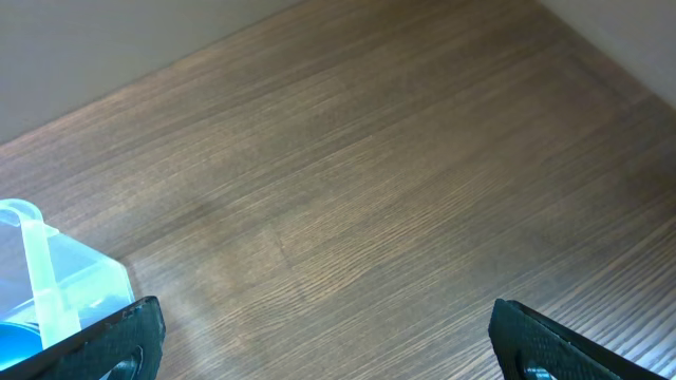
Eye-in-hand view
The depth of the surface at (343, 73) is 0.46 m.
The camera sees the surface at (257, 78) at a depth of 0.46 m.
The z-distance from the camera to the surface at (171, 105) is 0.45 m.
Of the two, the surface at (662, 186) and the surface at (131, 77), the farther is the surface at (131, 77).
The surface at (114, 163) appears at a camera distance of 0.42 m.
The distance from the camera to the surface at (169, 310) is 0.35 m.
